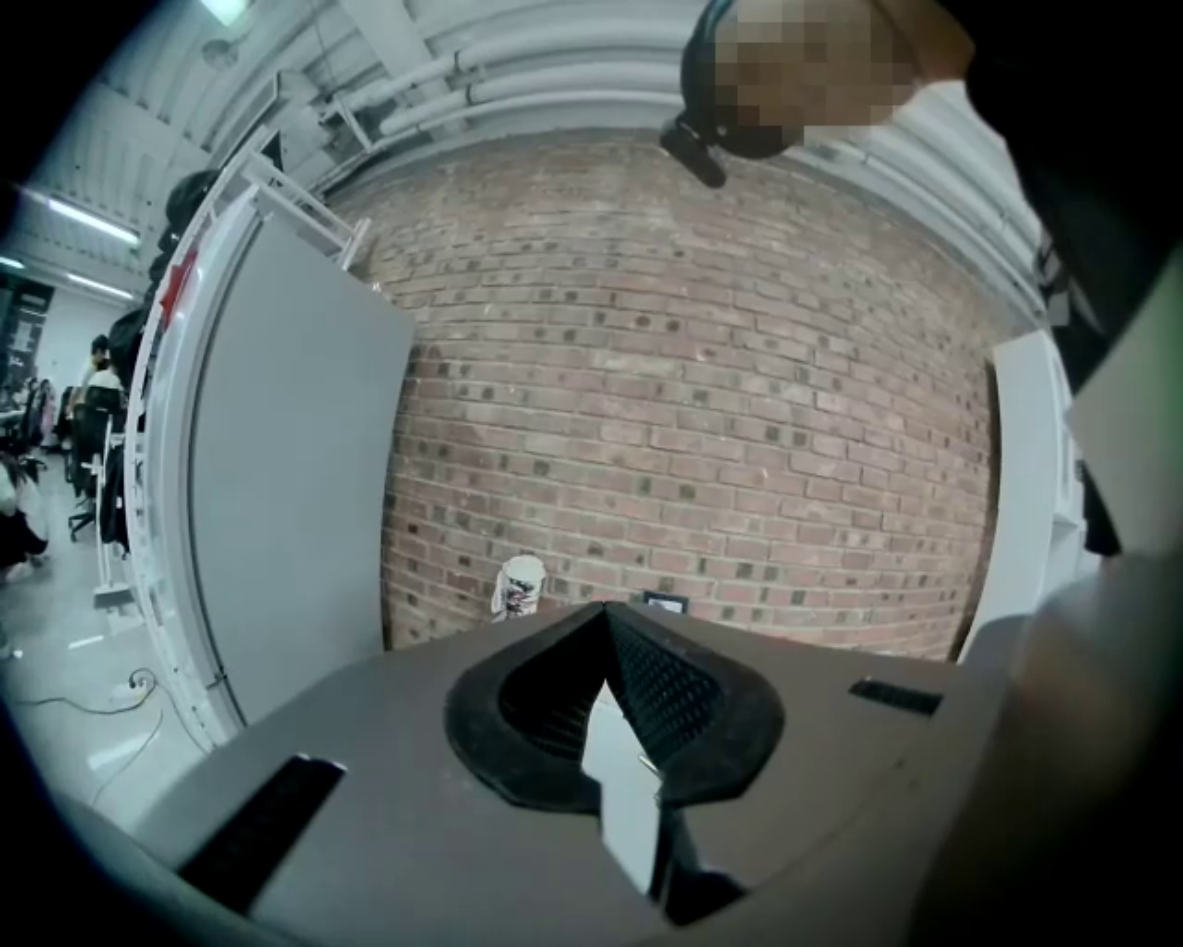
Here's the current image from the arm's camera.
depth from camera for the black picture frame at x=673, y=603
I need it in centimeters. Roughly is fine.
62 centimeters

